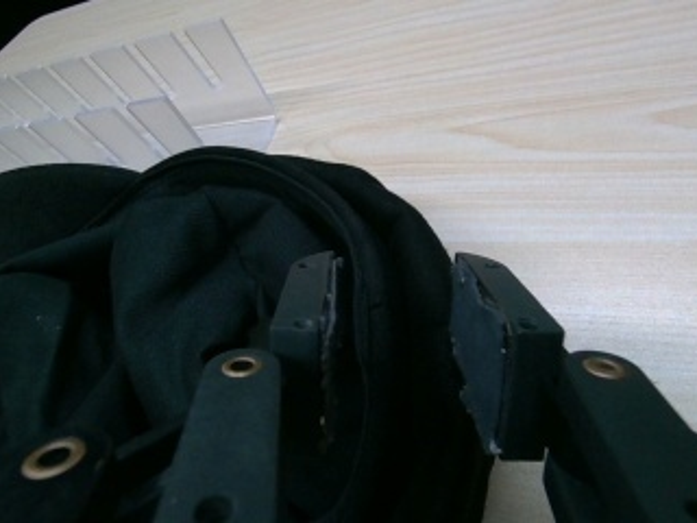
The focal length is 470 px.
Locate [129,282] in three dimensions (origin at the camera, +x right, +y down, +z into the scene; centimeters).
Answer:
(-8.0, 0.8, 17.2)

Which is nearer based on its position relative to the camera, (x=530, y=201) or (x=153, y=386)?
(x=153, y=386)

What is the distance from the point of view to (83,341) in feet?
0.626

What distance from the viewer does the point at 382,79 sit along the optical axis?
0.288m

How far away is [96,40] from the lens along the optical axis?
532 millimetres

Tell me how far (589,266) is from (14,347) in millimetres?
221

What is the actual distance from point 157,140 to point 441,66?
16.5 centimetres

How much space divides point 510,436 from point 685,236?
0.140 metres

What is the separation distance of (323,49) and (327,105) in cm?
6.6

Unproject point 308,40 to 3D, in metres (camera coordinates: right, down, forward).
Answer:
(-0.029, -0.161, 0.343)

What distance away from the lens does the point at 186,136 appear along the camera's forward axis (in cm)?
24.4

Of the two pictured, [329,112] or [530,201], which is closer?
[530,201]

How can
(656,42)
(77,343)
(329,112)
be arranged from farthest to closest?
(329,112)
(656,42)
(77,343)

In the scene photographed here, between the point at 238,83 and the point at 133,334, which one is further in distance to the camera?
the point at 238,83

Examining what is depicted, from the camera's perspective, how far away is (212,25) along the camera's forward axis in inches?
10.43

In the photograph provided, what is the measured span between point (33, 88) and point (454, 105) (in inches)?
11.62

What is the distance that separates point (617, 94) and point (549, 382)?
20.0cm

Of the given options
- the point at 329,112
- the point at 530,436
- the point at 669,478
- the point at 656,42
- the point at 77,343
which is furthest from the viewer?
the point at 329,112

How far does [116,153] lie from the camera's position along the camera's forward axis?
0.271m

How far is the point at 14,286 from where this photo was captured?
0.186 meters

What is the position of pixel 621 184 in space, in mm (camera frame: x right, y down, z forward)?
(112, -32, 191)

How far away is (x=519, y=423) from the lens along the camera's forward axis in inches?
2.97

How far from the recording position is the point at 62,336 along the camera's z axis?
184 mm
